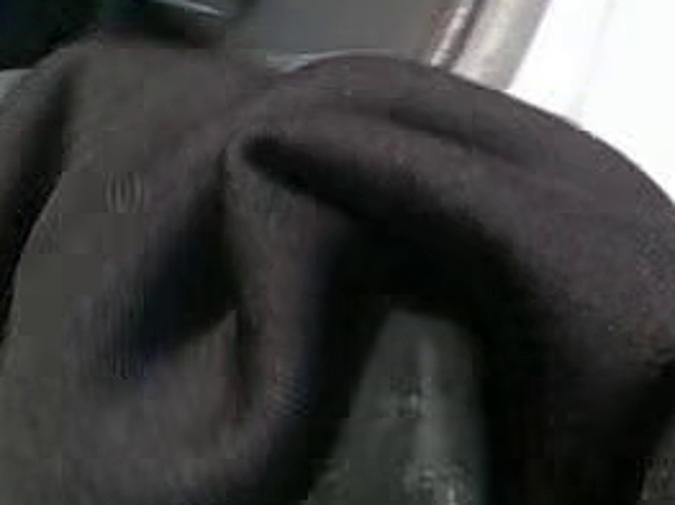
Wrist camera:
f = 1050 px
Question: Nearer to camera: the spot at (363, 314), or the spot at (604, 8)?
Answer: the spot at (363, 314)

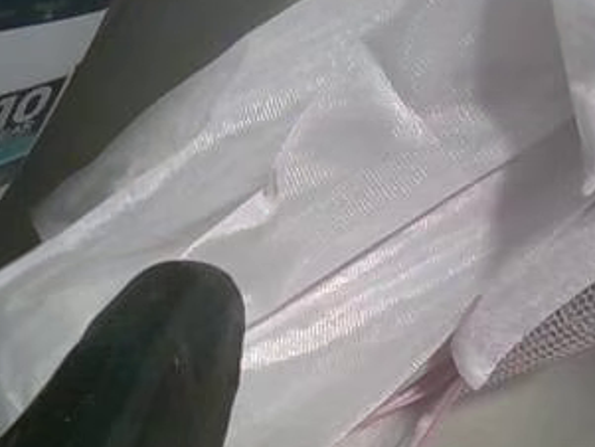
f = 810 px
Question: Nearer to camera: the spot at (167, 89), or the spot at (273, 271)?
Answer: the spot at (273, 271)

